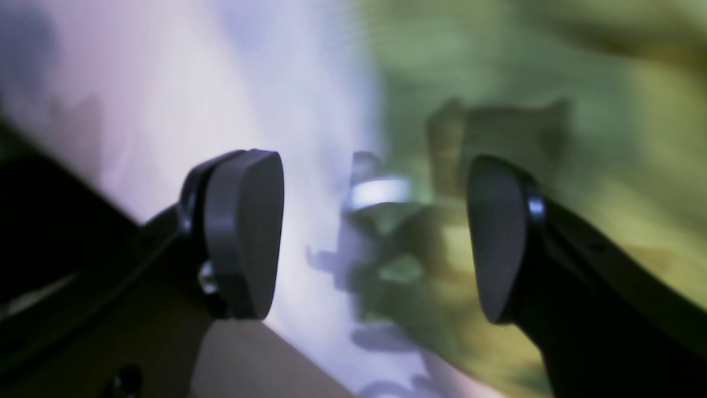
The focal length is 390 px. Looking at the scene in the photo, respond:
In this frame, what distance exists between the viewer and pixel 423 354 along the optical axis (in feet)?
0.679

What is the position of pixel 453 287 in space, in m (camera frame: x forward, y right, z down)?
(0.187, 0.049, 0.044)

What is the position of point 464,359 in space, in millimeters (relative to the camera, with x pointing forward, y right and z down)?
(194, 57, 83)

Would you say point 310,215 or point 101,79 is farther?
point 101,79

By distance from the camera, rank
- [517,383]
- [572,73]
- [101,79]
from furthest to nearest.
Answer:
1. [101,79]
2. [517,383]
3. [572,73]

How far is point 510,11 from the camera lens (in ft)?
0.475

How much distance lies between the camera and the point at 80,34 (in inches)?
11.67

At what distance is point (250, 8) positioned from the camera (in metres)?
0.208

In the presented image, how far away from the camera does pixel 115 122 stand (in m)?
0.303

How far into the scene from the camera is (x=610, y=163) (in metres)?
0.139

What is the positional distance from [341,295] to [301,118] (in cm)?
10.4

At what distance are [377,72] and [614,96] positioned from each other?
0.096 m

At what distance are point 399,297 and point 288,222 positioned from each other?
0.081m

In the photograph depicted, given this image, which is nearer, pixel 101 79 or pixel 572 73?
pixel 572 73

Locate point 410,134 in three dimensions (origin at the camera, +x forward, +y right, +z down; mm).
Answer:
(178, 27, -29)

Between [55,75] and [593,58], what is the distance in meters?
0.387

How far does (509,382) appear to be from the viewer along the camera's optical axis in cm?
18.3

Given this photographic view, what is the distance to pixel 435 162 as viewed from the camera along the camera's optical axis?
6.91 inches

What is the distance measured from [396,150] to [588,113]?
0.264 ft

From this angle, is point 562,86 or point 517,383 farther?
point 517,383

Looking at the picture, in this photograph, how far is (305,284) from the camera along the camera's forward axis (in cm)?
24.2

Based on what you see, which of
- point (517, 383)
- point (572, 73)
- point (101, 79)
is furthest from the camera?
point (101, 79)

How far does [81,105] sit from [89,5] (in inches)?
3.20
